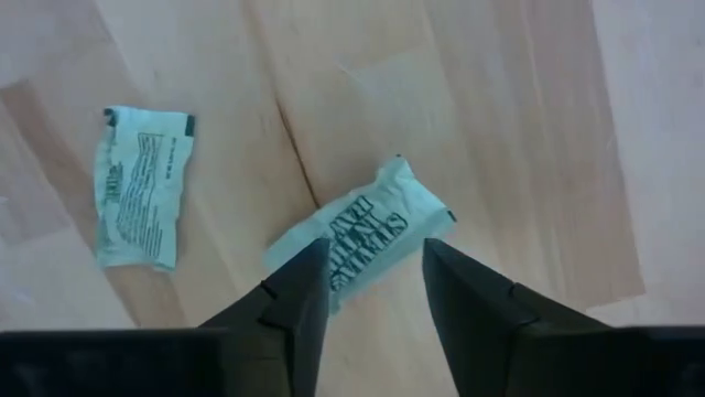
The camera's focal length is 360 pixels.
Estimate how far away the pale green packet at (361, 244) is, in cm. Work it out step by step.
Physical size ≈ 2.8 cm
Edges: (332, 202), (382, 273)
Apparent size = √((382 − 332)² + (273 − 202)²) = 87 px
Distance = focal length × physical size / apparent size = 360 × 2.8 / 87 = 11.6 cm
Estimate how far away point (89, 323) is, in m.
0.133
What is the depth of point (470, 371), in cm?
7.7
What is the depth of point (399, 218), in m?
0.108
